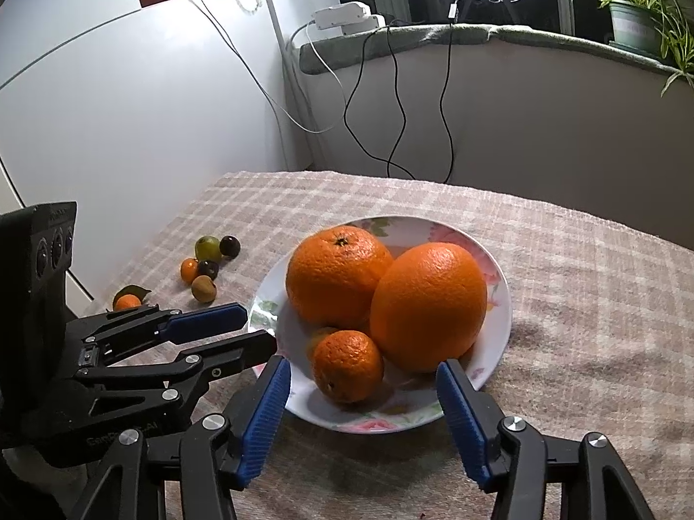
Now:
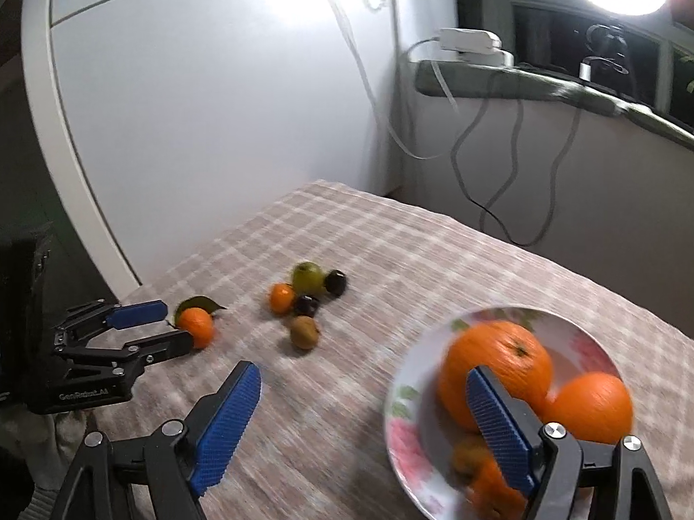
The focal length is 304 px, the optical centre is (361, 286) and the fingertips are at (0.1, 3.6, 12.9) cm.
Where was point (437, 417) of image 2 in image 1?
[297, 322]
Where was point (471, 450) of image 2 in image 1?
[316, 338]
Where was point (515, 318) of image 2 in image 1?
[365, 228]
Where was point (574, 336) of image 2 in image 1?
[431, 230]
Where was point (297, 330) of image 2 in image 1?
[196, 287]
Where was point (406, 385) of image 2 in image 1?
[267, 300]
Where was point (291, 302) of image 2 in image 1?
[196, 270]
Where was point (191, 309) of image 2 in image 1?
[124, 296]
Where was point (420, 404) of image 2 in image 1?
[280, 314]
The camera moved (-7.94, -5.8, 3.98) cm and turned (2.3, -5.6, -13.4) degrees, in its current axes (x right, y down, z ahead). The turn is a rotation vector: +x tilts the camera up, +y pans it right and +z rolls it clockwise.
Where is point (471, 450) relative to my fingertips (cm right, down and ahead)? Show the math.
Match in image 1: (316, 338)
Lens distortion: too large to triangulate
Estimated depth ~ 14.6 cm
Right of the camera ~ 6.3 cm
Down from the camera ~ 9.4 cm
Offset = (right, down, depth) - fingertips = (6.3, 9.4, 14.6) - (0.1, 3.6, 12.9) = (6.2, 5.8, 1.7) cm
Between the fingers? no
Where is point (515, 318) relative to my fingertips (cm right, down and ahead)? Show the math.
Match in image 1: (365, 228)
Lens distortion: too large to triangulate
Estimated depth ~ 21.2 cm
Right of the camera ~ 11.9 cm
Down from the camera ~ 2.5 cm
Offset = (right, down, depth) - fingertips = (11.9, 2.5, 21.2) - (0.1, 3.6, 12.9) = (11.8, -1.1, 8.3) cm
Between the fingers? no
